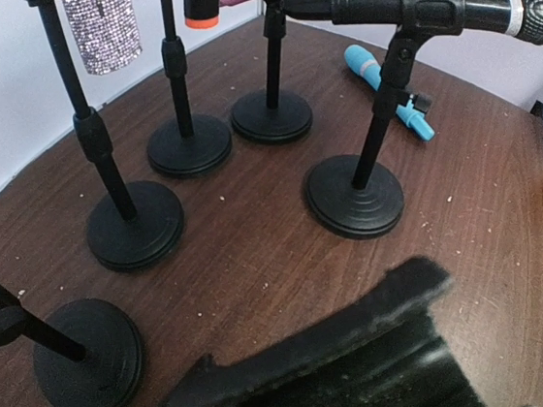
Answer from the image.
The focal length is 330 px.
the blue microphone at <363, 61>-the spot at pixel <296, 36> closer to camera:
The blue microphone at <363, 61>
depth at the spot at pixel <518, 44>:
48.5 centimeters
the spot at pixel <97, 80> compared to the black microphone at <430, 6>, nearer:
The black microphone at <430, 6>
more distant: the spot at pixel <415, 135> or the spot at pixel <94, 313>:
The spot at pixel <415, 135>
